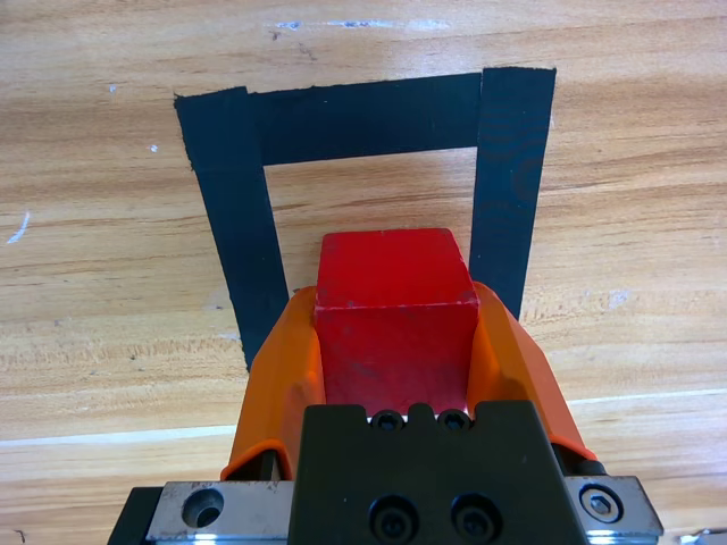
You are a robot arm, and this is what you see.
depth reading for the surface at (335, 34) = 4.4 inches
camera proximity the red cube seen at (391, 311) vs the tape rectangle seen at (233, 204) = the red cube
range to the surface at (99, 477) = 8.0 inches
